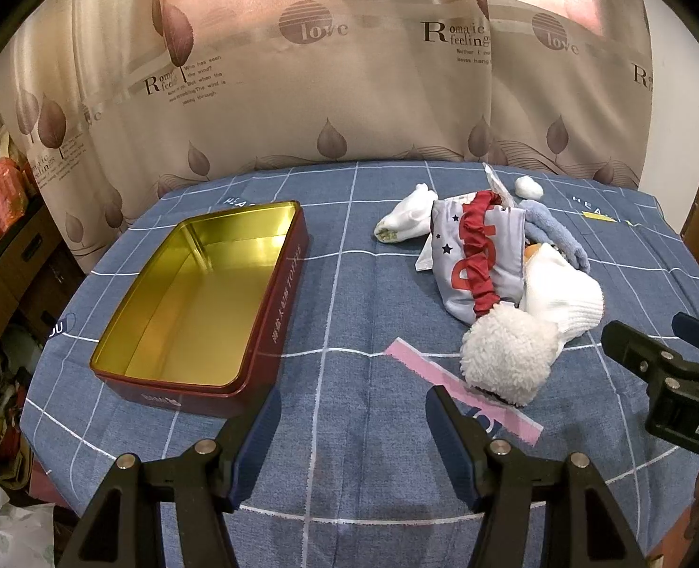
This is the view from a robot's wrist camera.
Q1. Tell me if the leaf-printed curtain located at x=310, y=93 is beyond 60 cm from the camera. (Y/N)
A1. N

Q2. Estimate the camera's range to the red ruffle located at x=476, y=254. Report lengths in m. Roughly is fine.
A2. 0.22 m

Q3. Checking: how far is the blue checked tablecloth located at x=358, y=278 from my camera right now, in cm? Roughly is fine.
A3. 28 cm

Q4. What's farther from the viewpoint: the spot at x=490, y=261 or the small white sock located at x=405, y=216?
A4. the small white sock located at x=405, y=216

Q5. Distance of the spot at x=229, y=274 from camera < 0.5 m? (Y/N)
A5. Y

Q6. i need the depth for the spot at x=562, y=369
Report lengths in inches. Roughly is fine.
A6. 7 in

